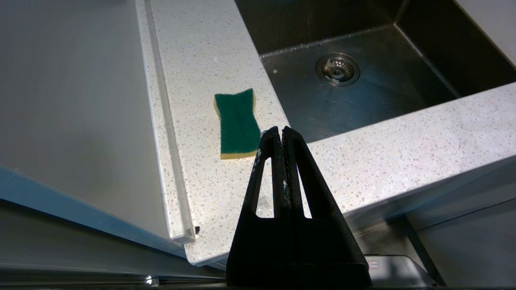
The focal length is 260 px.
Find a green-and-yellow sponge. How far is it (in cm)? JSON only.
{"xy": [238, 123], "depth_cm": 36.1}
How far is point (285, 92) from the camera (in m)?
0.676
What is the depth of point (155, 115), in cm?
33.5
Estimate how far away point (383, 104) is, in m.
0.658
